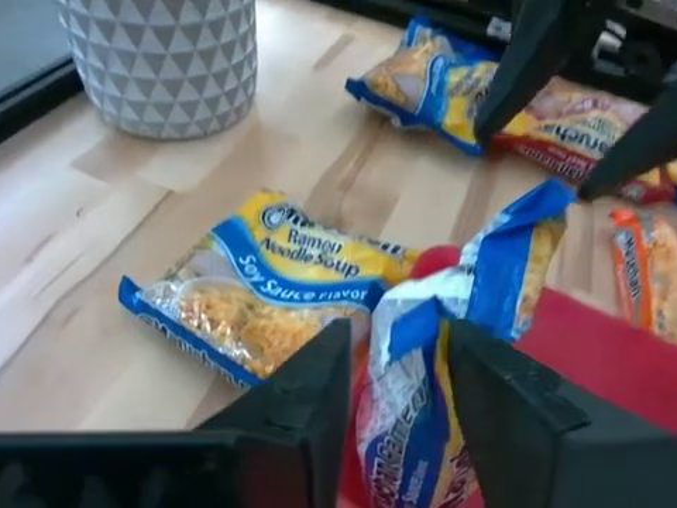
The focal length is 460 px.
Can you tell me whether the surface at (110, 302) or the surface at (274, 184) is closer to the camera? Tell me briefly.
It looks like the surface at (110, 302) is nearer.

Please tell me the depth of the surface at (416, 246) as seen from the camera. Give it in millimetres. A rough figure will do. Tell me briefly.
Maybe 307 millimetres.

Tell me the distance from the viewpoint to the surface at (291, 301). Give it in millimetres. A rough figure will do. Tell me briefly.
Looks like 234 millimetres.

